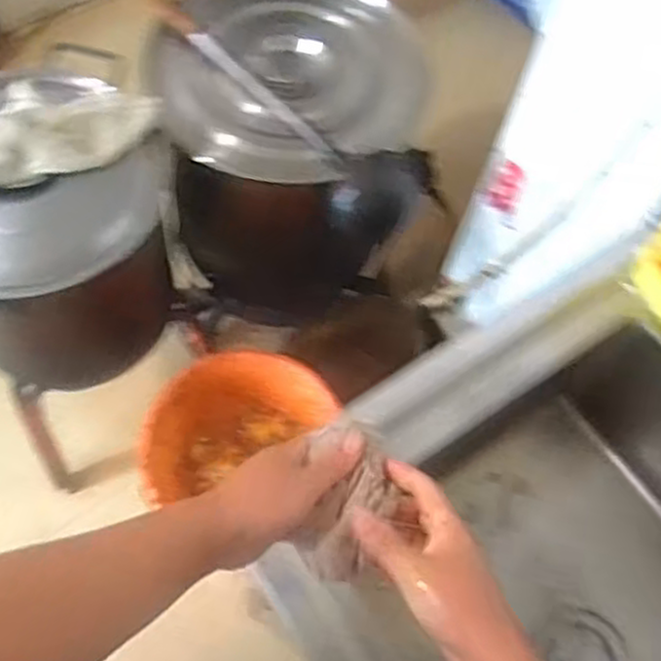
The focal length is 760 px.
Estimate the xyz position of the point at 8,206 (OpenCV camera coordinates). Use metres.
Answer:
(-0.368, -0.142, 0.847)

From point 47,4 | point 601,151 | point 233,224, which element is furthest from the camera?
point 47,4

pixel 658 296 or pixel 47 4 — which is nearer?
pixel 658 296

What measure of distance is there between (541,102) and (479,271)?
0.360m

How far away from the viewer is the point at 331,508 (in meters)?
0.529

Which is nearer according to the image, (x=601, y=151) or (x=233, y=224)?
(x=601, y=151)

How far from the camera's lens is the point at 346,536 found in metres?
0.515

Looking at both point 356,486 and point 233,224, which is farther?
point 233,224

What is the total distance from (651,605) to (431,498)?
56.5 cm

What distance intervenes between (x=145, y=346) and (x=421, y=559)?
29.65 inches

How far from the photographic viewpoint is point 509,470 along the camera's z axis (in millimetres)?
999

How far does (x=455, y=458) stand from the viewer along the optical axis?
989mm

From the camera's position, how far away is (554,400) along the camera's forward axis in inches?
39.49

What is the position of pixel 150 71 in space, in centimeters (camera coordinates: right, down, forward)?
(-25.3, -36.3, 103.5)

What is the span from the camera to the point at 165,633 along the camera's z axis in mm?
1328

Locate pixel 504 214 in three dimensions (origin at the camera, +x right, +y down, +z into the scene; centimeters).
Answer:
(25.7, -17.4, 113.0)

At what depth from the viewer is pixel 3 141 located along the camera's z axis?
2.634 feet

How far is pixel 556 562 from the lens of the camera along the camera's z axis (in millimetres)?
902

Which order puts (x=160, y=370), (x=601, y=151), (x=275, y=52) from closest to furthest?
(x=601, y=151) → (x=275, y=52) → (x=160, y=370)

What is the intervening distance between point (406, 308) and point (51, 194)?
2.597 feet

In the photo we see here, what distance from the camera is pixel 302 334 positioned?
1.371 meters

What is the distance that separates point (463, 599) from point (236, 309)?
39.58 inches

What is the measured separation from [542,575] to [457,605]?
0.481m
